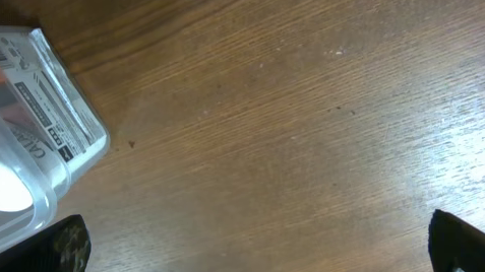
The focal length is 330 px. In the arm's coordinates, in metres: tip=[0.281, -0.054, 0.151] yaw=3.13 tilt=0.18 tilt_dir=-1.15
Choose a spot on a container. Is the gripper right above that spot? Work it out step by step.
Container: pixel (6, 159)
Going straight down, the gripper lands at: (263, 104)
Gap right in the image ≈ -0.128 m
Gap up in the image ≈ -0.007 m
Image right, in the arm's axes = (cos(yaw), sin(yaw)) = (cos(3.13), sin(3.13)) = (-1.000, 0.012)
Image up, in the arm's axes = (-sin(yaw), cos(yaw)) = (-0.012, -1.000)
Move = gap right × image right + gap up × image up = -0.128 × (-1.000, 0.012) + (-0.007) × (-0.012, -1.000) = (0.128, 0.005) m
Goal = tip + move = (0.281, -0.054) + (0.128, 0.005) = (0.409, -0.049) m
Distance to move = √(0.128² + 0.005²) = 0.128 m
Lined up (within 0.02 m)? 0.128 ≥ 0.02, so no
